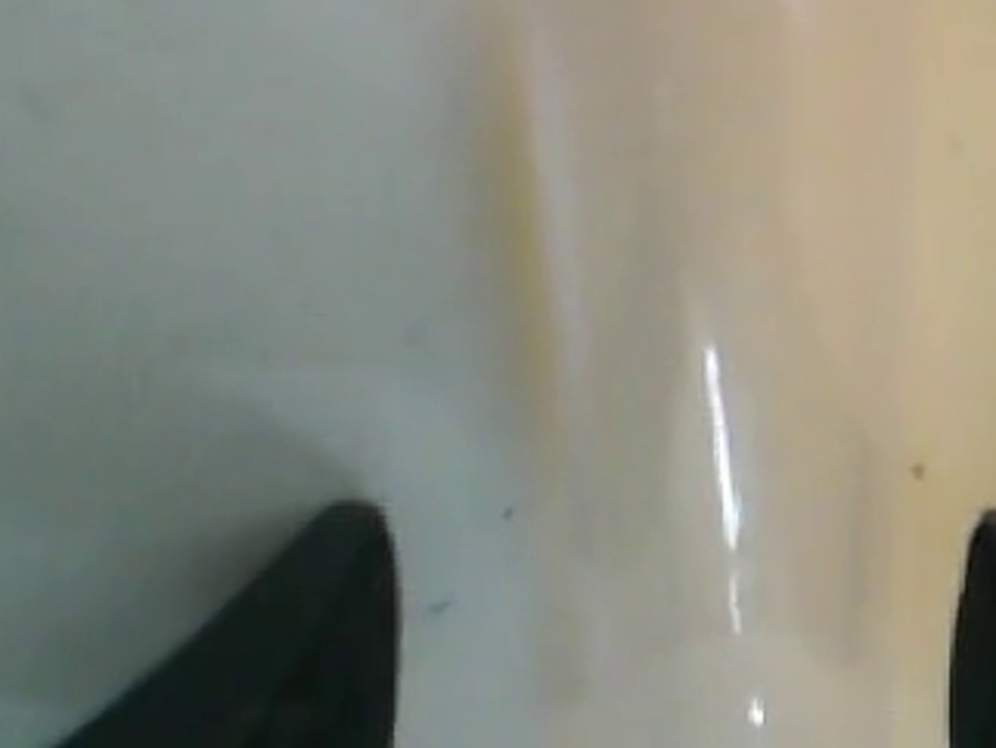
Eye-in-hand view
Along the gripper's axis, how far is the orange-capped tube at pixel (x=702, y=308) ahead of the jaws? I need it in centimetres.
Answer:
1 cm
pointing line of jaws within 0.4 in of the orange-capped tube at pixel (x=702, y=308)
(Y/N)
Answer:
N
